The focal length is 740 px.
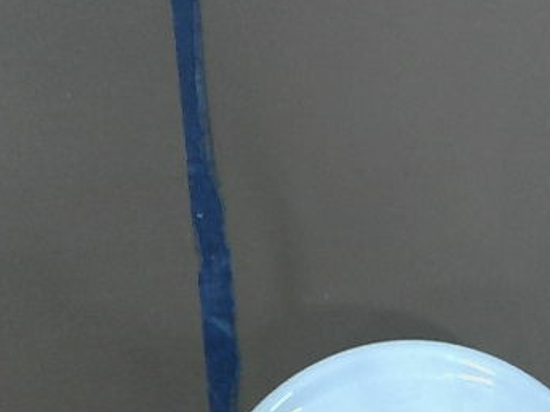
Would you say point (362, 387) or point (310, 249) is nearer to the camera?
point (362, 387)

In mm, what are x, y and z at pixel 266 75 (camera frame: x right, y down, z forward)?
(-2, -37, 214)

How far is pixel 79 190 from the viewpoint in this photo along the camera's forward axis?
0.715 feet

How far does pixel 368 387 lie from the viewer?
17.9 cm

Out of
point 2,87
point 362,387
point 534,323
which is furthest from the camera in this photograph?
point 2,87

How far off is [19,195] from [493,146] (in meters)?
0.134

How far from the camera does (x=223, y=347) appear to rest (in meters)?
0.209

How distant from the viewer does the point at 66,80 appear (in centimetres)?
22.1

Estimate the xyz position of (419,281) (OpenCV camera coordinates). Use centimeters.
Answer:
(4.0, 2.1, 20.4)

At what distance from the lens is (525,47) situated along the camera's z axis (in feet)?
0.676

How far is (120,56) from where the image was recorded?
21.9 centimetres

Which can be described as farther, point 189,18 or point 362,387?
point 189,18

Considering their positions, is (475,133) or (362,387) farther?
(475,133)

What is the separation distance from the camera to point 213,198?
213mm

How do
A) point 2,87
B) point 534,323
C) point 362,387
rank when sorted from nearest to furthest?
point 362,387 → point 534,323 → point 2,87

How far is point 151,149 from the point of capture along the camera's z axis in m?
0.216

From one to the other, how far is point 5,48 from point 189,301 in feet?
0.296

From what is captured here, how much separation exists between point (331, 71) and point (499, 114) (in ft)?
0.162

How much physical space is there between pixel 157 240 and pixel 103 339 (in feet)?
0.101

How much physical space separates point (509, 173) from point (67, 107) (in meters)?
0.127

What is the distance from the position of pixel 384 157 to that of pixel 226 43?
5.6 centimetres

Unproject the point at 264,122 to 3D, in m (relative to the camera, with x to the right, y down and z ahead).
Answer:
(-0.003, -0.024, 0.213)

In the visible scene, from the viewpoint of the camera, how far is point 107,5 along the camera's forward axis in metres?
0.221
